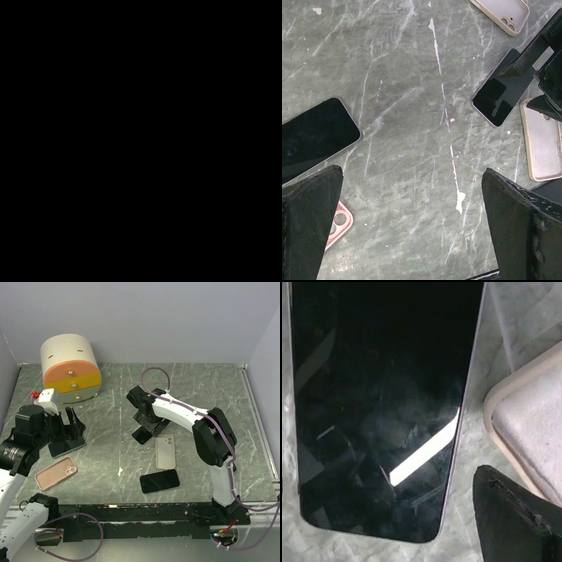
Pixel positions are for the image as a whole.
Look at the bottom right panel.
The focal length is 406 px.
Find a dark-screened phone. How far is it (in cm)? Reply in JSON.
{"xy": [386, 376], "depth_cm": 16.2}
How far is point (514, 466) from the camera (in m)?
0.182
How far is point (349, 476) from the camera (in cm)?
18.9
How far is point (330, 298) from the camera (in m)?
0.147
